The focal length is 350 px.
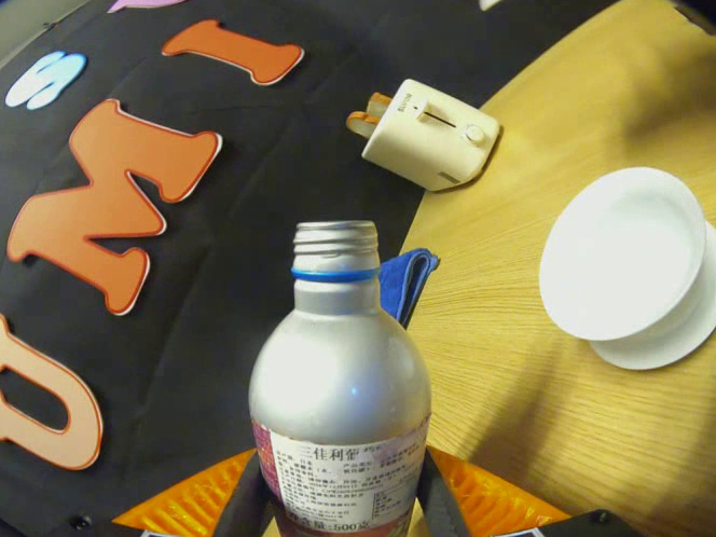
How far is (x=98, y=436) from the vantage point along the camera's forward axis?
1.310 ft

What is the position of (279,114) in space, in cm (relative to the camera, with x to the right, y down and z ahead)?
(-12.9, -31.0, 54.1)

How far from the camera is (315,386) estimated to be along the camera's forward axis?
87 millimetres

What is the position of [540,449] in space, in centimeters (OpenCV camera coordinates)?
(9.5, 9.8, 13.4)

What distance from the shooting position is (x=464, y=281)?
0.342 meters

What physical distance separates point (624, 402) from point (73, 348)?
0.669 m

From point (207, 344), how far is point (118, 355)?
157 mm

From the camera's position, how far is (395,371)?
0.093 metres

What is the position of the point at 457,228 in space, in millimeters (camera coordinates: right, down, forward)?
(127, -61, 429)

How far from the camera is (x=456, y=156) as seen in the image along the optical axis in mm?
439

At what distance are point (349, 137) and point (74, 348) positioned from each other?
622 millimetres

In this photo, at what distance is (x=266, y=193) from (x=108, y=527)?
1.828ft

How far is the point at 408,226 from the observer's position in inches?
25.06

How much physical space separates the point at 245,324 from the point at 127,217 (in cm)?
28.6

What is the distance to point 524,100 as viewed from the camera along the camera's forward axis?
16.21 inches

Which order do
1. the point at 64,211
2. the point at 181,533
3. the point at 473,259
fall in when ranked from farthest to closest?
1. the point at 64,211
2. the point at 473,259
3. the point at 181,533

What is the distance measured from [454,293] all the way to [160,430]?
514 millimetres

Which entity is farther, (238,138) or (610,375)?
(238,138)

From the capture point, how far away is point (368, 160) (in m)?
0.573

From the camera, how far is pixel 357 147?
1.887ft

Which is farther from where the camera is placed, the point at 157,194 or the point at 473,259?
the point at 157,194

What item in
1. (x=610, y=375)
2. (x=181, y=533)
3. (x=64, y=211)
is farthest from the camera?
(x=64, y=211)

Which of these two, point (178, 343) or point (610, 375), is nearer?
point (610, 375)
